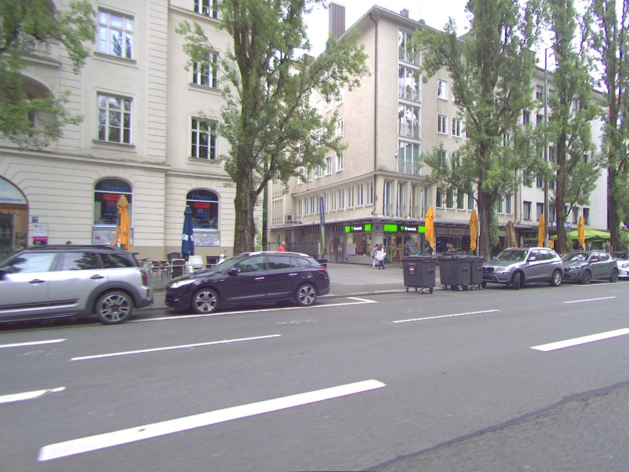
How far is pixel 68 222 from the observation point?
1840 centimetres

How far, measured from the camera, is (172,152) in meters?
21.8

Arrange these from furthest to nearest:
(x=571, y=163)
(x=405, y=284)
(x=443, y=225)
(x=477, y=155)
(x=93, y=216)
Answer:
(x=443, y=225) → (x=571, y=163) → (x=477, y=155) → (x=93, y=216) → (x=405, y=284)

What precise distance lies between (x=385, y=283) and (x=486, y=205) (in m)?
10.5

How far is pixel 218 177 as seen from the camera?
903 inches

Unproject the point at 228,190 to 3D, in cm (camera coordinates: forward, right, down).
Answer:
(2318, -502, -258)

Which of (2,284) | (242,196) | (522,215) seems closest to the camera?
(2,284)

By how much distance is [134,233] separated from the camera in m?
19.6

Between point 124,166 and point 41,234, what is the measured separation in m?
4.53

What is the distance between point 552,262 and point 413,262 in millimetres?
7219

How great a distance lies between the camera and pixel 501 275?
1513 cm

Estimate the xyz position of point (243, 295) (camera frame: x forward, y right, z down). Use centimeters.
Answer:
(998, -178, 147)

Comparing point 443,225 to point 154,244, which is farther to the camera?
point 443,225

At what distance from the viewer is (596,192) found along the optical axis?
41880 mm

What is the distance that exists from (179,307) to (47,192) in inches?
478

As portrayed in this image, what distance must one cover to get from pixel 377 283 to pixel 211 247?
11.3 metres

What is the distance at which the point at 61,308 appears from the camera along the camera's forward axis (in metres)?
7.95

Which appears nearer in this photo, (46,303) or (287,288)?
(46,303)

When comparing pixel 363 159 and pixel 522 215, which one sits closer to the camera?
pixel 363 159

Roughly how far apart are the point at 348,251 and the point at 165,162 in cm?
1569

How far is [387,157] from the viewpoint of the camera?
28.2 metres

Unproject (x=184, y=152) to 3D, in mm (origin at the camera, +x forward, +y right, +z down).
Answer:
(22084, -7227, -4466)

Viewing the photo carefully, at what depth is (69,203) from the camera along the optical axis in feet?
60.4
